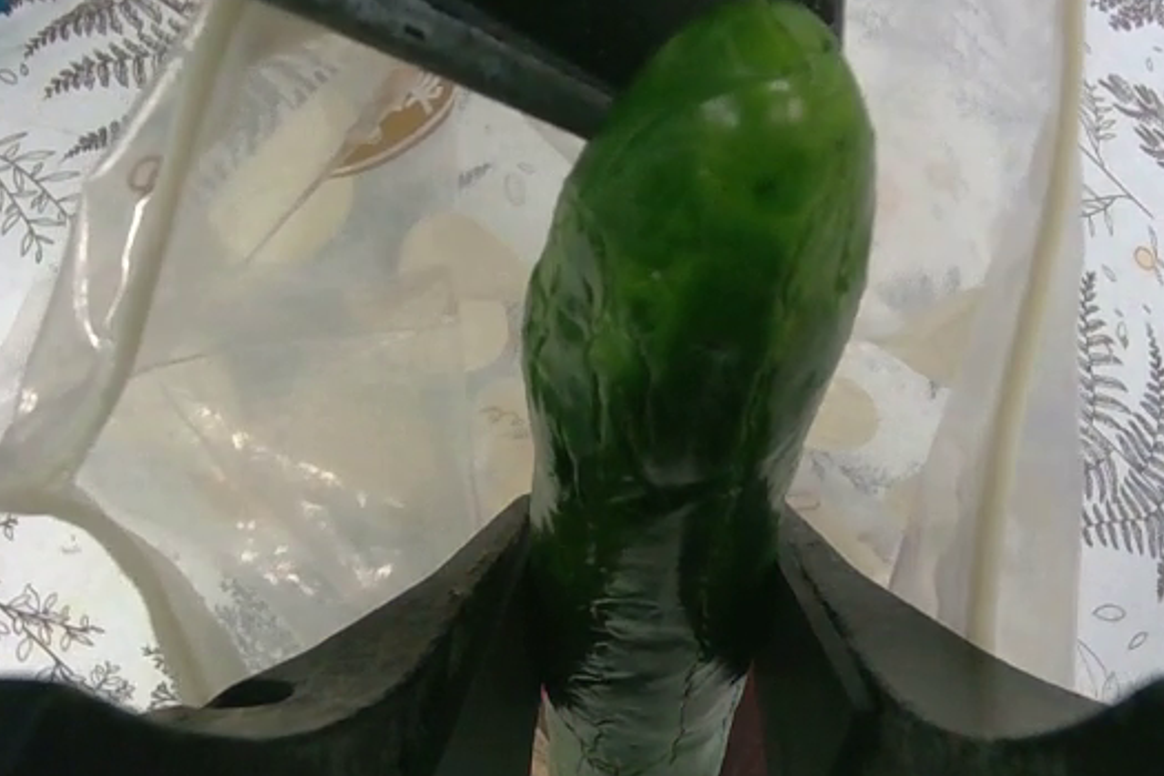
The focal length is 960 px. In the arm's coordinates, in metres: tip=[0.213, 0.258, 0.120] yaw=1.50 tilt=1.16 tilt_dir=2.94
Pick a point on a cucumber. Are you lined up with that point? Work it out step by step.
Cucumber: at (699, 276)
Going straight down, the gripper lands at: (647, 516)
Error right in the picture ≈ -0.018 m, ignoring height (the point only appears right of the landing spot because of the viewpoint)
Error up in the picture ≈ 0.008 m
Picture right, in the arm's axes = (cos(yaw), sin(yaw)) = (cos(1.50), sin(1.50)) = (0.071, 0.997)
Picture up, in the arm's axes = (-sin(yaw), cos(yaw)) = (-0.997, 0.071)
Move = error right · picture right + error up · picture up = -0.018 · (0.071, 0.997) + 0.008 · (-0.997, 0.071) = (-0.009, -0.017) m
New position = tip + move = (0.213, 0.258) + (-0.009, -0.017) = (0.204, 0.241) m
Distance to move = √((-0.009)² + (-0.017)²) = 0.019 m
Lined up (within 0.02 m)? 0.019 < 0.02, so yes
